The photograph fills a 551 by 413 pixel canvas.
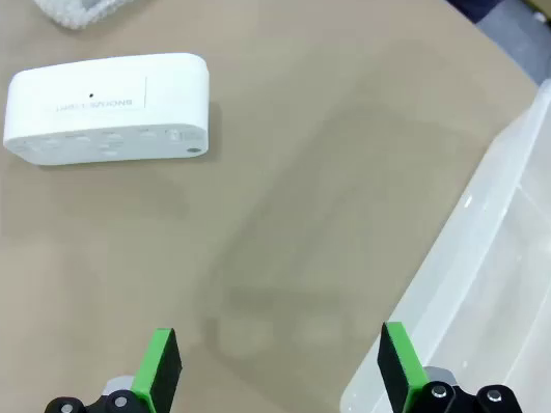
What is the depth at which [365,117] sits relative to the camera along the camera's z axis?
30.2cm

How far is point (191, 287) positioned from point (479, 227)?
7.67 inches

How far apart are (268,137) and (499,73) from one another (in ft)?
0.891

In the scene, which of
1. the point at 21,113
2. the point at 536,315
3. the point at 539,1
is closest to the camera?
the point at 21,113

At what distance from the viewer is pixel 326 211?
28.1cm

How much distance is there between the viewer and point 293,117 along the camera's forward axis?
11.48 inches

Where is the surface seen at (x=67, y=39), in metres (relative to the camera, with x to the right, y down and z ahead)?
(-0.181, -0.149, 0.276)

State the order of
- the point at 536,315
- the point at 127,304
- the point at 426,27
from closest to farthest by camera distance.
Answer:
the point at 127,304
the point at 536,315
the point at 426,27

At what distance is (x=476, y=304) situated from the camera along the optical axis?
28.8 centimetres

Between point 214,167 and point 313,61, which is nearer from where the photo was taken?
point 214,167

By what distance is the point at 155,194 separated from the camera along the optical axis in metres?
0.264

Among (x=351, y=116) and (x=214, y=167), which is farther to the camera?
(x=351, y=116)

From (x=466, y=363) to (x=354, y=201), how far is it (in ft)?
0.561

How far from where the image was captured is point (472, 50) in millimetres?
342

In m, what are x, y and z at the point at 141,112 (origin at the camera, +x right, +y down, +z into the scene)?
(-0.075, -0.054, 0.201)

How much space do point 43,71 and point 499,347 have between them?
16.33 inches

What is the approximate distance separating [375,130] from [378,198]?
0.058 metres

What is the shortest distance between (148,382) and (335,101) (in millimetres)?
259

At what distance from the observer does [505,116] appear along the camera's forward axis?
33.2cm

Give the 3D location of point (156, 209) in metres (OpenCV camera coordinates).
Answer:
(-0.085, 0.001, 0.262)

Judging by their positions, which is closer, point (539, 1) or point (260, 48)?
point (260, 48)

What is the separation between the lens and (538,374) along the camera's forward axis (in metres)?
0.276

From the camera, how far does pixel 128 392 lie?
0.302 ft
